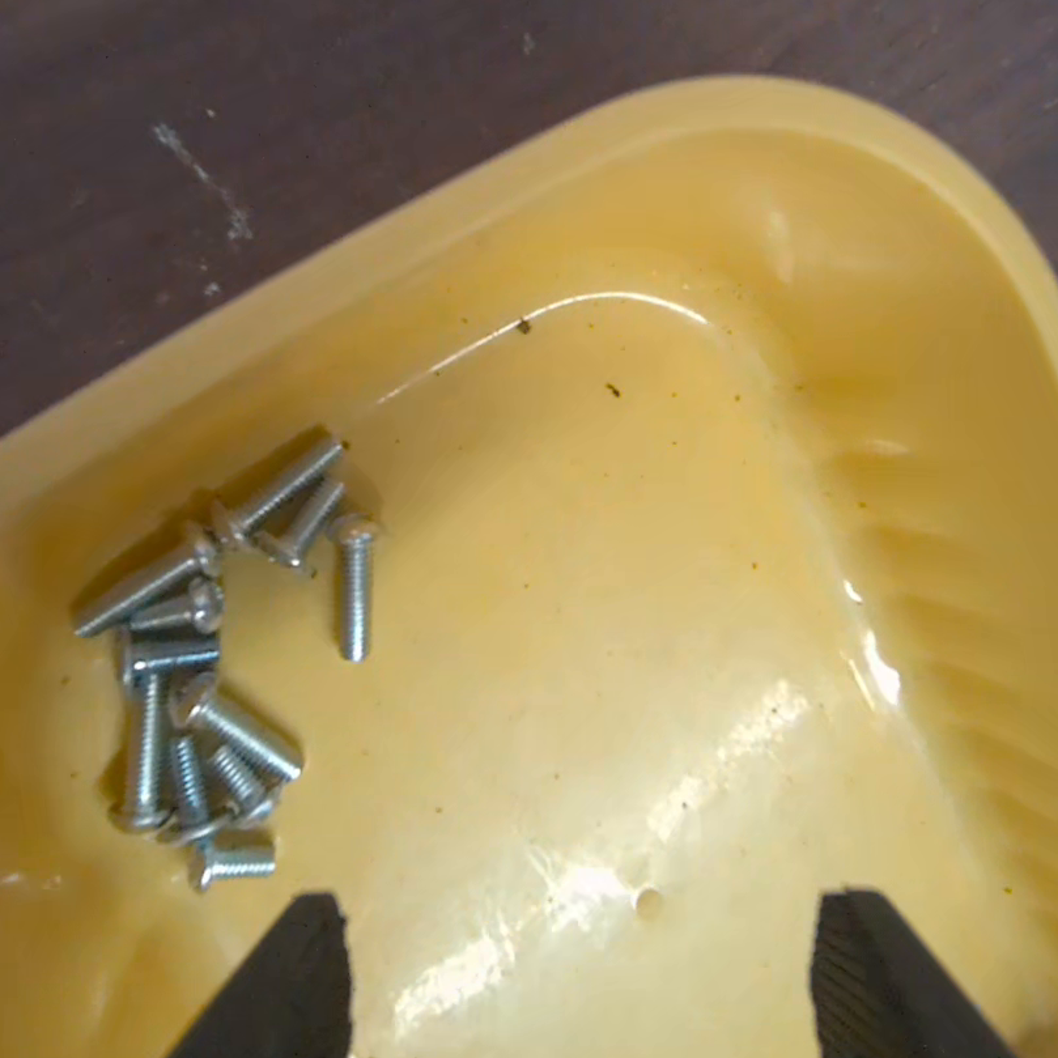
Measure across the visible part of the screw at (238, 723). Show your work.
Physical span ~ 2.3 cm
Edges: (179, 690), (301, 758)
Span in pixels = sqrt((301 - 179)**2 + (758 - 690)**2) = 140 px
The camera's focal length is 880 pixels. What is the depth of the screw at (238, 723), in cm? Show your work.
Distance = focal length * physical span / span in pixels = 880 * 2.3 / 140 = 14.5 cm
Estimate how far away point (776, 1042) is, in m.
0.185
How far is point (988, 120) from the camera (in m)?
0.186
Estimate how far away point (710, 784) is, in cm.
17.7
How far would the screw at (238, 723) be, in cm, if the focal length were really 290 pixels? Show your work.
Distance = focal length * physical span / span in pixels = 290 * 2.3 / 140 = 4.8 cm
